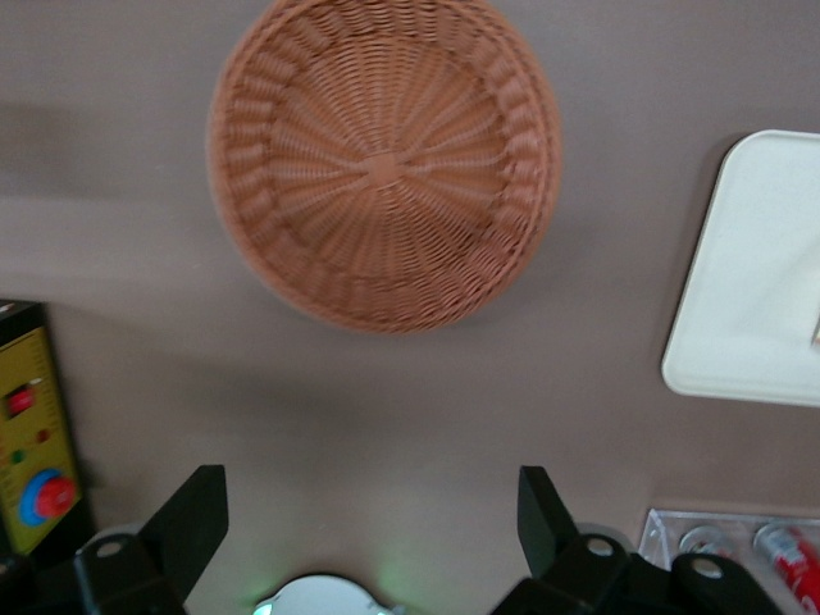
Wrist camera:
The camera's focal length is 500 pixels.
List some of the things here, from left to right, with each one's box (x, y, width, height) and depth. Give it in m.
1. yellow control box: [0, 300, 91, 260], 0.527 m
2. round wicker basket: [210, 0, 351, 332], 0.454 m
3. white tray: [662, 131, 158, 275], 0.506 m

